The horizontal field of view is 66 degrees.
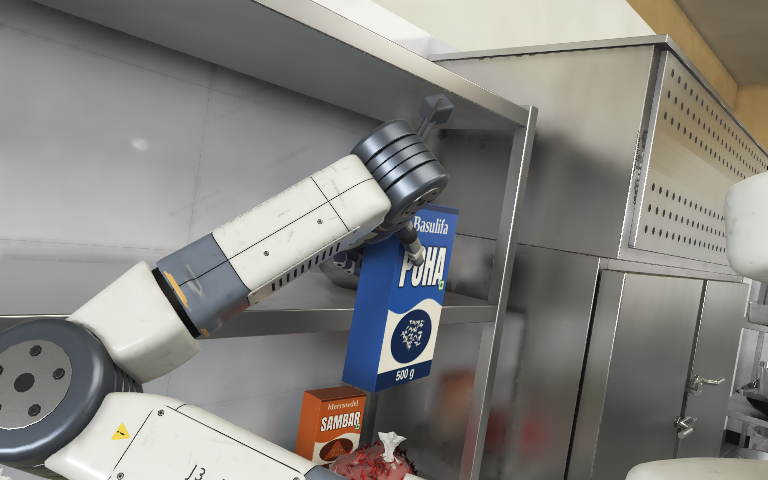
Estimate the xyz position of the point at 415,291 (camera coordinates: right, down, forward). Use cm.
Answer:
(4.0, 6.5, 74.2)

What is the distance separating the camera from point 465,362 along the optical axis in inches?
53.41

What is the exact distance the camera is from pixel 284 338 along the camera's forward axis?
1.284m

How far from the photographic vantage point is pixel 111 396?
38.7 centimetres

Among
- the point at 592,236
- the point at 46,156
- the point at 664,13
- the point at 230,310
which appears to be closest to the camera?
the point at 230,310

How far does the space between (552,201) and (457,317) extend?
1.145 feet

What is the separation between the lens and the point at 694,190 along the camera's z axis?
142.1 cm

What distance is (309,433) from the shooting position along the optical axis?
4.040ft

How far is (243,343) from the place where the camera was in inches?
47.41

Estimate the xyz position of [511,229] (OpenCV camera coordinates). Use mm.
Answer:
(259, -21, 1194)

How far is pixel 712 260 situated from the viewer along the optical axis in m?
1.654

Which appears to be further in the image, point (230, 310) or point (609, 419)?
point (609, 419)

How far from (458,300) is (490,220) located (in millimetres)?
250

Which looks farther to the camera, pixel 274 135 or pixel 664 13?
pixel 664 13

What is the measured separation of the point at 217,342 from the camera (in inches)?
45.56

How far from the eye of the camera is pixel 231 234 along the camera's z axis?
45.4 centimetres

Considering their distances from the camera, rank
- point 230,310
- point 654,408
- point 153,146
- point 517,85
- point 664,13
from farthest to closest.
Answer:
point 664,13 > point 654,408 > point 517,85 > point 153,146 > point 230,310

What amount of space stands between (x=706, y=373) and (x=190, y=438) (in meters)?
1.816

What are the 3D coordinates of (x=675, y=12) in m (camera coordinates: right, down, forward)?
(2.127, -1.660, 4.288)

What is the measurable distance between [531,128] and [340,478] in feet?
3.173

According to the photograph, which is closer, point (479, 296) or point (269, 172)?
point (269, 172)

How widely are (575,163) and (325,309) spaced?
0.664m

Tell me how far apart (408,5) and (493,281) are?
0.714 metres
